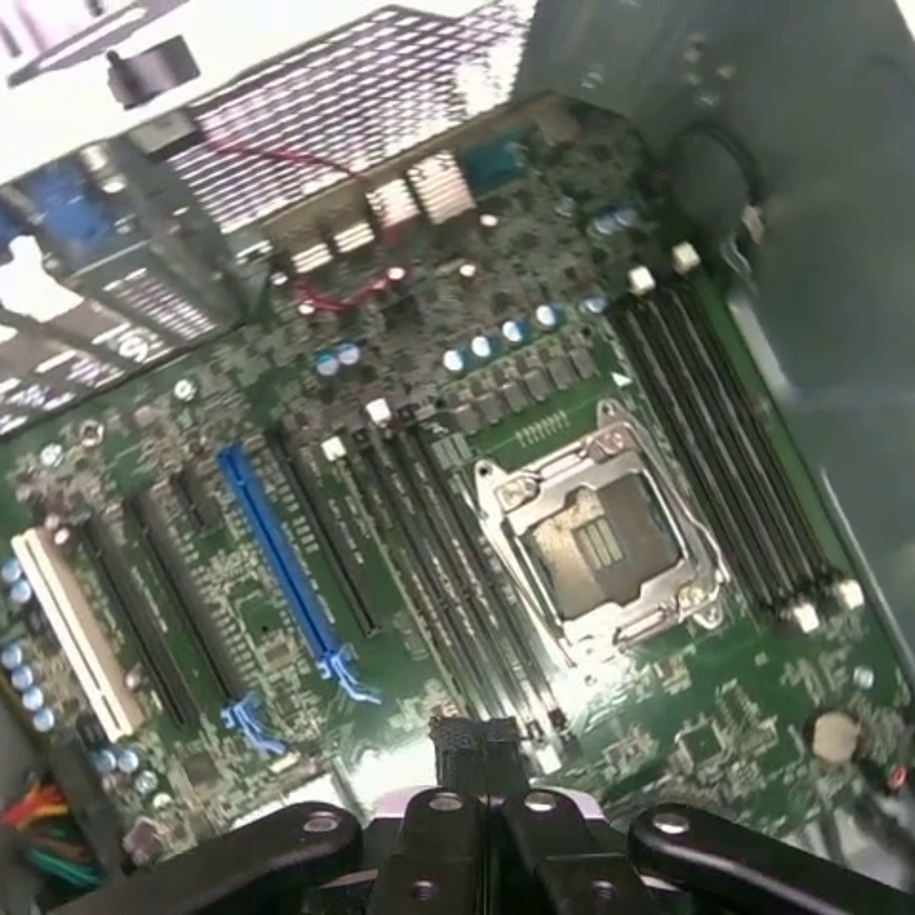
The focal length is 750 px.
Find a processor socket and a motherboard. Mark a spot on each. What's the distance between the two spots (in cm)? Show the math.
Processor socket: pixel (591, 525), depth ≈ 30.1 cm
Motherboard: pixel (494, 485), depth ≈ 30.1 cm
Gap across the image ≈ 4.2 cm
Depth gap = 30.1 - 30.1 = 0.0 cm
Straight-line distance = √(gap across the image² + depth gap²) = √(4.2² + 0.0²) = 4.2 cm
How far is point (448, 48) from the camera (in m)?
0.21
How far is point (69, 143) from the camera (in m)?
0.15
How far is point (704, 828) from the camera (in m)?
0.09
